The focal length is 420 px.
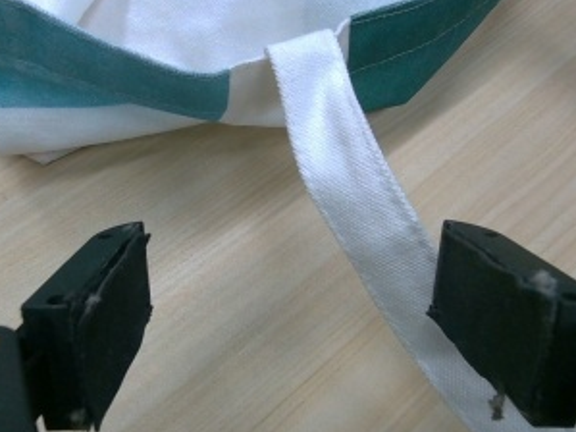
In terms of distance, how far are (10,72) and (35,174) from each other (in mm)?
48

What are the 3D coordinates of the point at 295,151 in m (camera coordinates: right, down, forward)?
(0.002, -0.018, 0.120)

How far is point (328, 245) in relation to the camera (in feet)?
0.554

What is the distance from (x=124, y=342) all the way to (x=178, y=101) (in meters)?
0.076

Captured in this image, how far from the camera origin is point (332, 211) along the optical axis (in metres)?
0.117

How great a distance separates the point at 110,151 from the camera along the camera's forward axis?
0.174 meters

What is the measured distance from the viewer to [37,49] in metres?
0.114

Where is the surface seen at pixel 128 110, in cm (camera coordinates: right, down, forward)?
(-5.9, -3.9, 15.0)

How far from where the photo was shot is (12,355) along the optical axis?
0.058 metres

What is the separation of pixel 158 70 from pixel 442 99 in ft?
0.481

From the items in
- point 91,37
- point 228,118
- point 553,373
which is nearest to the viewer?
point 553,373

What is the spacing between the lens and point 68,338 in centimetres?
6.2

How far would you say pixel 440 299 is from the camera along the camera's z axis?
98mm

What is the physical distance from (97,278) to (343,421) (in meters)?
0.106

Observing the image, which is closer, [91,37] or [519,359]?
[519,359]

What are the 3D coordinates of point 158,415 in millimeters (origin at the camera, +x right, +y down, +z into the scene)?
(-43, 66, 135)

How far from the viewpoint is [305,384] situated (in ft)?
0.477

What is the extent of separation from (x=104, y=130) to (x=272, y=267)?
0.083m

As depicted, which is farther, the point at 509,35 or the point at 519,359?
the point at 509,35

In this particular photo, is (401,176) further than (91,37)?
Yes

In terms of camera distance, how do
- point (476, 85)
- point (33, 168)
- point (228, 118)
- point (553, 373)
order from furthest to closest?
point (476, 85)
point (33, 168)
point (228, 118)
point (553, 373)

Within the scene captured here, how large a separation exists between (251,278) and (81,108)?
8.7 centimetres

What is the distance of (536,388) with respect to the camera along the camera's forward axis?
0.072 metres
